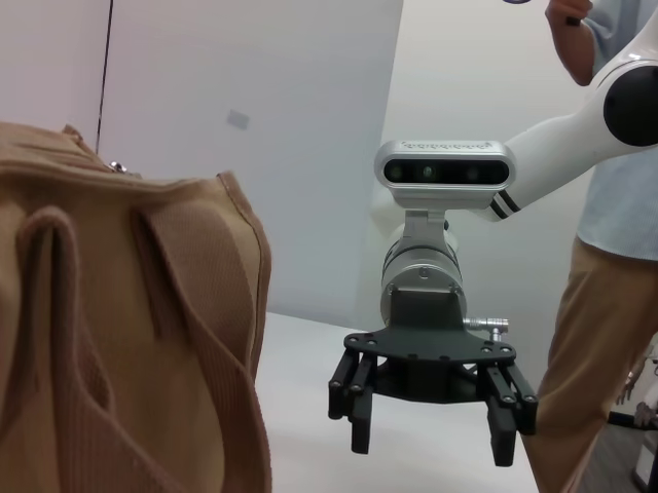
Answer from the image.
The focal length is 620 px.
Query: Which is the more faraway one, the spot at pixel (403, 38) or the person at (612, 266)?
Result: The spot at pixel (403, 38) sits farther back.
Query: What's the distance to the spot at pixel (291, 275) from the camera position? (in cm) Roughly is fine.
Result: Approximately 98 cm.
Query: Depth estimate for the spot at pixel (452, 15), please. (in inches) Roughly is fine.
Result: Around 81 in.
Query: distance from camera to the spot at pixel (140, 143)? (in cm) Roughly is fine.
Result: 97 cm.
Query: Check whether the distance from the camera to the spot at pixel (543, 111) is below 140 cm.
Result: no
